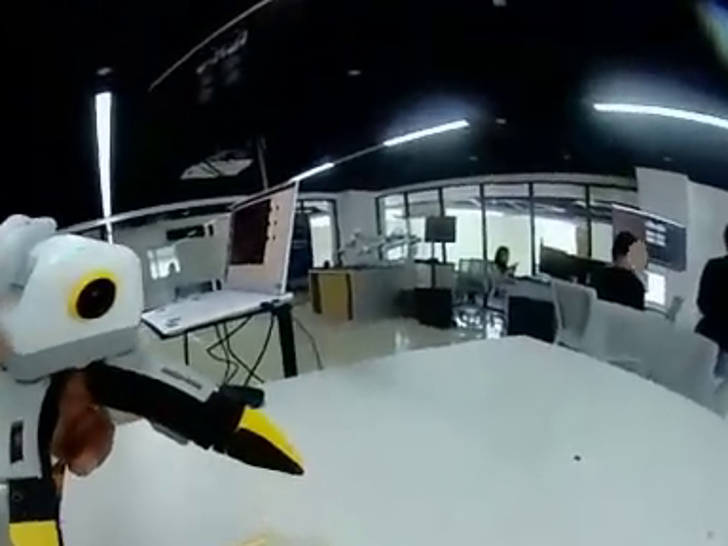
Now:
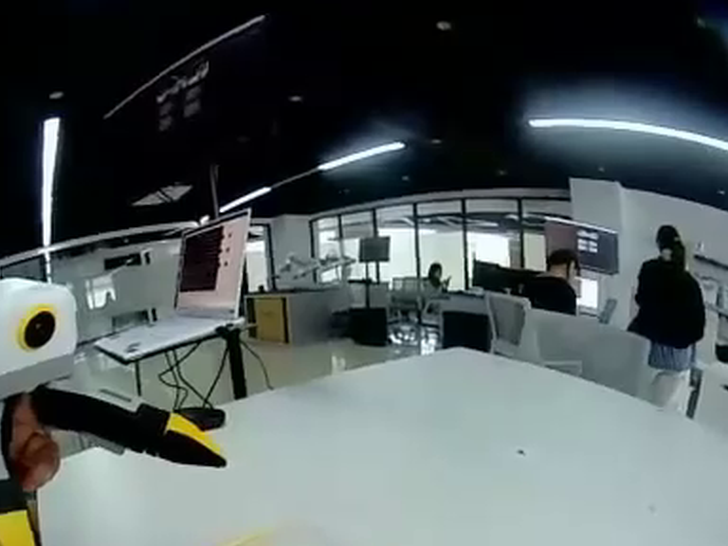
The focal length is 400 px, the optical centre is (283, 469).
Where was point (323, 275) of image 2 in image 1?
[388, 253]
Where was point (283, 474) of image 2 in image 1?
[315, 466]
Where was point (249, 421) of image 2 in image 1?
[294, 403]
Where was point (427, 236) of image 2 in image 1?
[494, 218]
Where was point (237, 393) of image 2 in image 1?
[288, 371]
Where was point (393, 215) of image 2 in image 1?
[459, 195]
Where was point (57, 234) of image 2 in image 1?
[117, 205]
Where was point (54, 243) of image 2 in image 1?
[114, 214]
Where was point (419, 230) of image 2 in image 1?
[487, 211]
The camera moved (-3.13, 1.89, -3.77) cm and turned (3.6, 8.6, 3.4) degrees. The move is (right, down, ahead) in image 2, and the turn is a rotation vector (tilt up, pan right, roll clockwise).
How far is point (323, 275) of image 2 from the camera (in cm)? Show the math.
Same point in image 1: (388, 253)
Lens distortion: too large to triangulate
Estimated depth ≈ 504.7 cm
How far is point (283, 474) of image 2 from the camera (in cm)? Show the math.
Same point in image 1: (315, 466)
Lens distortion: small
Without the rotation = (315, 466) rotated by (-3.6, -8.6, -3.4) degrees = (255, 491)
Parallax in x = 255 - 283 = -28 px
Pixels from centre = 255 - 283 = -28 px
Depth = (focal length · move right - pixels from centre · move ahead) / parallax = (400 · (-3.13) - (-28) · (-3.77)) / (-28) = (-1252 - 105.56) / (-28) = -1357.56 / (-28) = 48.5 cm
